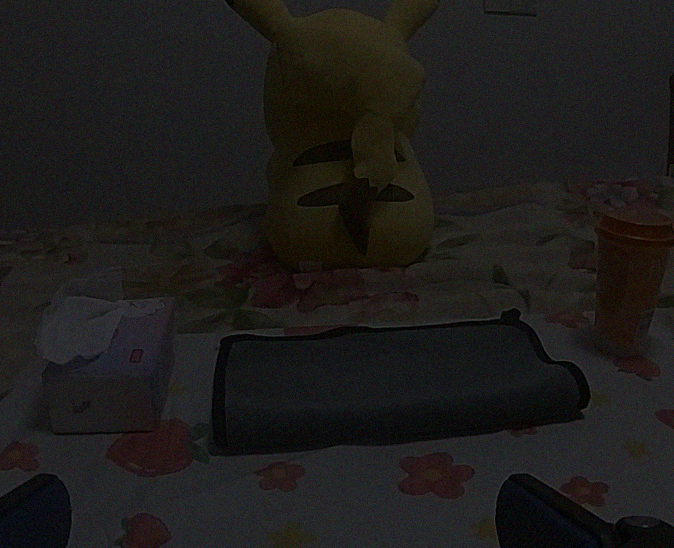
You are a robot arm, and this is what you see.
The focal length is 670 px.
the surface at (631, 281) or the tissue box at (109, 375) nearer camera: tissue box at (109, 375)
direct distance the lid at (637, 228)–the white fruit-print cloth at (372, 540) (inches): 15
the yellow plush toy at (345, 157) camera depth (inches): 33
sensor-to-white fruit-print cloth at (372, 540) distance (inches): 14
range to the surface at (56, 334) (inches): 19
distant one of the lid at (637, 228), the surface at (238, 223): surface at (238, 223)
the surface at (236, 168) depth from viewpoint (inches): 71
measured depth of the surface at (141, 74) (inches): 66
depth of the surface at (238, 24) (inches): 66
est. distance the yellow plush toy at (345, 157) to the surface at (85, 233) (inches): 19
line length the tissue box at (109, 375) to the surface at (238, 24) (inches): 56
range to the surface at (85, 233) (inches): 41
